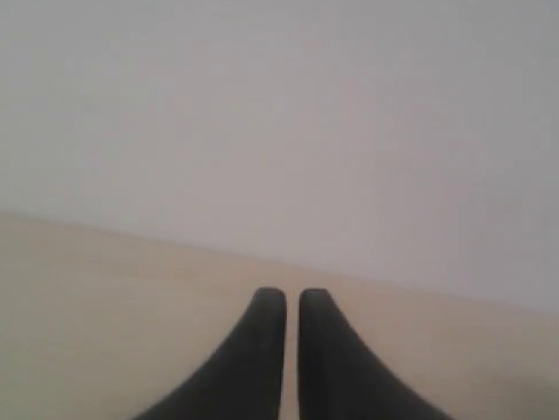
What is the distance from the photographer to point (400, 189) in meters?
0.678

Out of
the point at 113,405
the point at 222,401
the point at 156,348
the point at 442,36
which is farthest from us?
the point at 442,36

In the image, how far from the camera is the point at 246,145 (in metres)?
0.664

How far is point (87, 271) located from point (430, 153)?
16.03 inches

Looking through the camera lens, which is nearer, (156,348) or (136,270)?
(156,348)

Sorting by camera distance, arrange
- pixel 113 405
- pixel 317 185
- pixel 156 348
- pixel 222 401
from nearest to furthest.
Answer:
pixel 222 401 → pixel 113 405 → pixel 156 348 → pixel 317 185

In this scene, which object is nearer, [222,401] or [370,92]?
[222,401]

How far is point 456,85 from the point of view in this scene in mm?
615

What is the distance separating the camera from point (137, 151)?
26.46 inches

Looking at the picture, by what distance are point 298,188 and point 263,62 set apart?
15.7cm

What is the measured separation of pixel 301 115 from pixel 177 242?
22.9cm

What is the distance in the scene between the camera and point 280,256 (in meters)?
0.724

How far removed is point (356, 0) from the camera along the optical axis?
0.574 metres

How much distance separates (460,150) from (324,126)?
0.532ft

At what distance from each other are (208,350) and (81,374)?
0.110 metres

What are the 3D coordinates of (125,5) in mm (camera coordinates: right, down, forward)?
(-161, -214, 594)

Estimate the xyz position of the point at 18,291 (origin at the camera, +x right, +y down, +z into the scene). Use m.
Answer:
(-0.250, 0.078, 0.558)

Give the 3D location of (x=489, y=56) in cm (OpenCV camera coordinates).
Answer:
(22.6, -16.5, 59.7)

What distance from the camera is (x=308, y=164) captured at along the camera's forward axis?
26.40 inches

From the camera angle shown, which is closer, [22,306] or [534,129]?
[22,306]

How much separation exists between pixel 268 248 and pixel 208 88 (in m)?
0.215

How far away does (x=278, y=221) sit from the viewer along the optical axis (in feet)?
2.309

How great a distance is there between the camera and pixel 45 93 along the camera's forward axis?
645 mm
